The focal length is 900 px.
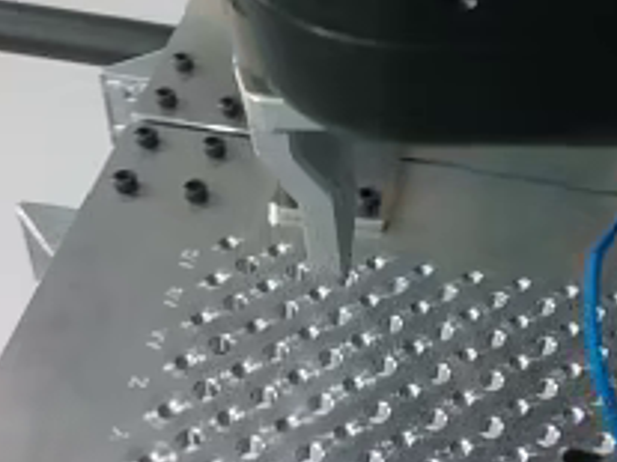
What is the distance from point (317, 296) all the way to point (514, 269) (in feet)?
0.270

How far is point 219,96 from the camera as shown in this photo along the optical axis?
17.53 inches

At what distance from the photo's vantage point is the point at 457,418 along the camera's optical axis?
0.317m

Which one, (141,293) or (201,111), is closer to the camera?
(141,293)

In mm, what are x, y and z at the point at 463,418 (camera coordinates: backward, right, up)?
(-317, 54, -67)

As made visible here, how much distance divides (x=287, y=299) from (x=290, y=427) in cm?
5.6

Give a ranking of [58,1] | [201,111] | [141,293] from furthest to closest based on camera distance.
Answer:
1. [58,1]
2. [201,111]
3. [141,293]

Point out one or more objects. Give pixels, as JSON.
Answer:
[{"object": "cable", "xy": [600, 362]}]

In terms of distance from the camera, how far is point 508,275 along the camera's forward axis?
367 mm

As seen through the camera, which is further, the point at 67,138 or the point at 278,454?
the point at 67,138

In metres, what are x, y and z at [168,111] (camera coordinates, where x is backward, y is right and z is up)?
(-0.436, -0.064, 0.056)

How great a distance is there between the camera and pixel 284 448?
309mm

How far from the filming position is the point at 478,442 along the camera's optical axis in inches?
12.24

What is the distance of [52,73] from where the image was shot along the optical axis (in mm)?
1575

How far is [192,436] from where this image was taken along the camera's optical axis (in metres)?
0.315

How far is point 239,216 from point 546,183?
0.140 metres

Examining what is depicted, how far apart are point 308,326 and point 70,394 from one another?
85 millimetres

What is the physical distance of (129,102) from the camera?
1.588 feet
